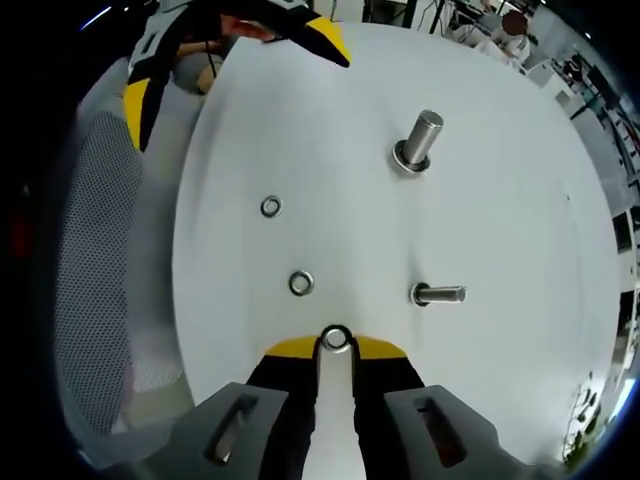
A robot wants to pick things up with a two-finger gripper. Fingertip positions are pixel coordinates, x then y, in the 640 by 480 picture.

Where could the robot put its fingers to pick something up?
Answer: [[396, 131], [440, 157]]

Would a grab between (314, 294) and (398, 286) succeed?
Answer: No

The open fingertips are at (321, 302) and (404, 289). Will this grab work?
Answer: No

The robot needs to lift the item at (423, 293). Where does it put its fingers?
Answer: [[420, 333], [448, 257]]

